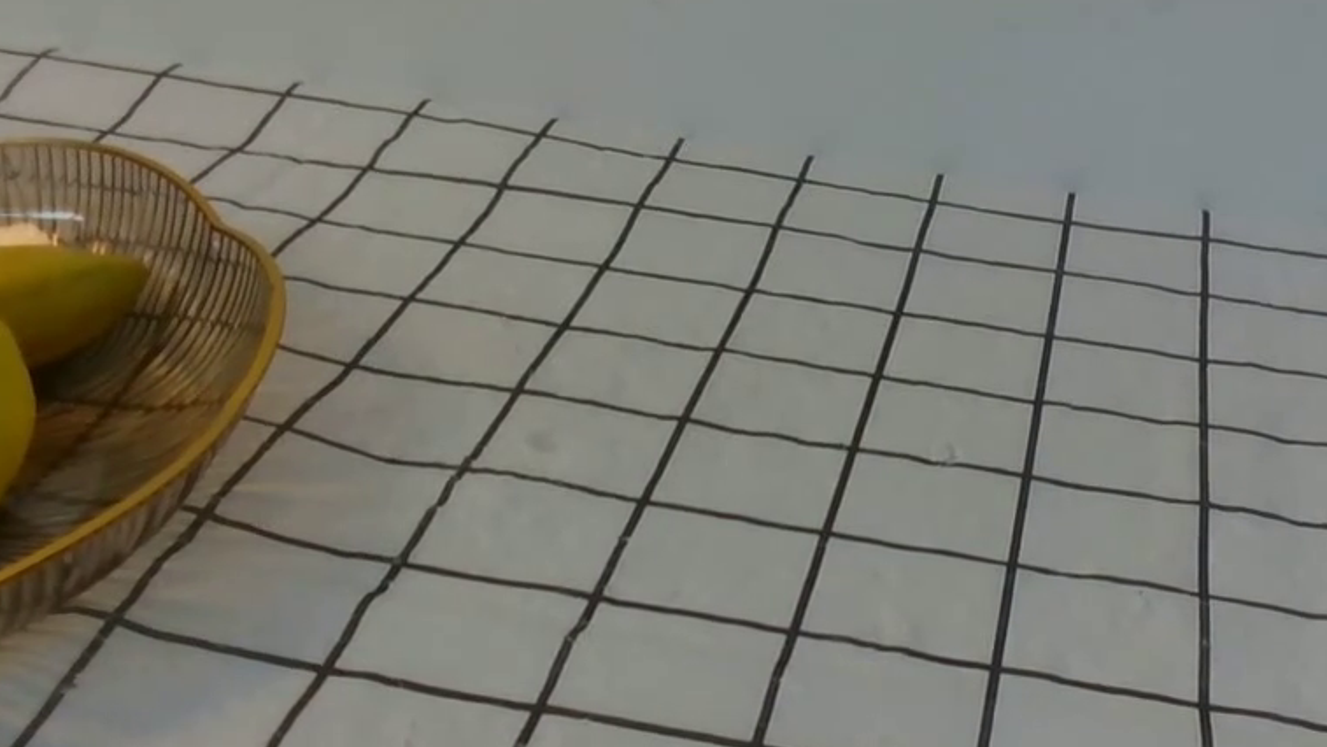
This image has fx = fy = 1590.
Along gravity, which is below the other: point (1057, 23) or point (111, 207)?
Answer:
point (111, 207)
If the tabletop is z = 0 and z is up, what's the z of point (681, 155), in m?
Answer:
0.000
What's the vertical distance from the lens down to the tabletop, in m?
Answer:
0.242
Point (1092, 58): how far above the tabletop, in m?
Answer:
0.044
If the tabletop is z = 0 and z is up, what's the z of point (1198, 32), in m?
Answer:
0.057
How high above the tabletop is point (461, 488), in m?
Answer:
0.000
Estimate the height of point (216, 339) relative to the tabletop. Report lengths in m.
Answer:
0.024
